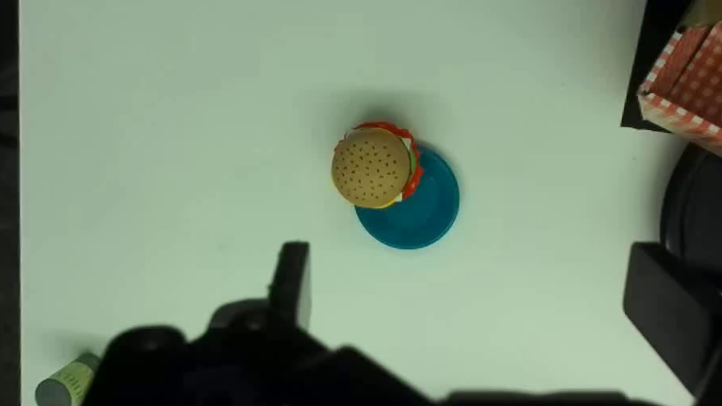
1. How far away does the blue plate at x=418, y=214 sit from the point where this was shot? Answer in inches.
About 21.7 inches
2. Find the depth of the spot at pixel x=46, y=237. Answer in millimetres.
About 653 millimetres
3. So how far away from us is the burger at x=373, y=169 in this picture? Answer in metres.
About 0.482 metres
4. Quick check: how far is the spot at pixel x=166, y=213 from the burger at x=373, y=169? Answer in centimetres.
About 25.5 centimetres
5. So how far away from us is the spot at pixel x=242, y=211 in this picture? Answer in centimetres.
About 59.4 centimetres
